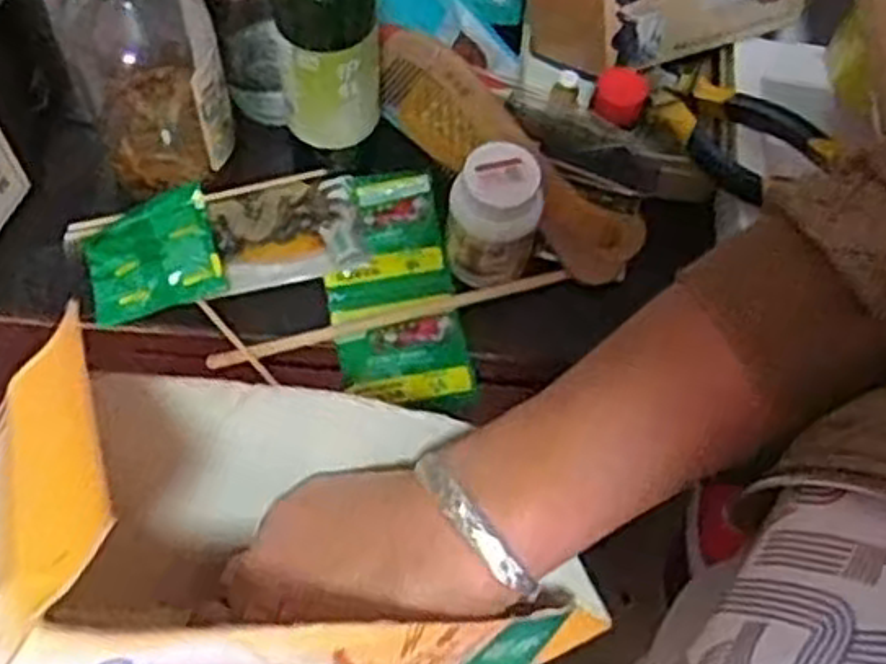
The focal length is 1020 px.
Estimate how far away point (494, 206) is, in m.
0.53
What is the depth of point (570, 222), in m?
0.58
